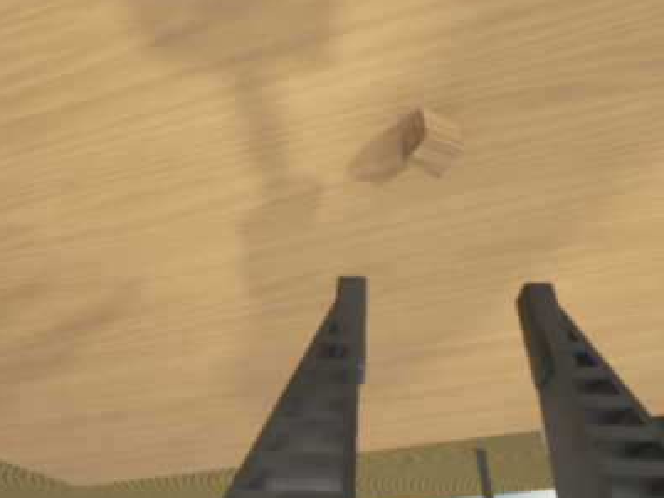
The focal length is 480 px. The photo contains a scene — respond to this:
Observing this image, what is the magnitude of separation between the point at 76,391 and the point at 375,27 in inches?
17.75

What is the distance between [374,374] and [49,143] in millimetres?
327

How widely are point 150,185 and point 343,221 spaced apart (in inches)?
4.37

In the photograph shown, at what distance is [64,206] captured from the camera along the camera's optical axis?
287mm

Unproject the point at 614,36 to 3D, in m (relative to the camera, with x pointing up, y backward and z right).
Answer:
(0.093, -0.197, 0.124)

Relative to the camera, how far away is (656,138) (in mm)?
239

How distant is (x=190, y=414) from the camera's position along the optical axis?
0.54m

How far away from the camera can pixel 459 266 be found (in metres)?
0.33

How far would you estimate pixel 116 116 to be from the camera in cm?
23.8

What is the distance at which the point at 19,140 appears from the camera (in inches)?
9.86

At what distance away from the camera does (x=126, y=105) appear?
23.2 cm

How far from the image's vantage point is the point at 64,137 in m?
0.25

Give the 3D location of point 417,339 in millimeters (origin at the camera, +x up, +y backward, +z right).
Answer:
(-76, -408, 74)

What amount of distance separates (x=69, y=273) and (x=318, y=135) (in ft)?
0.68
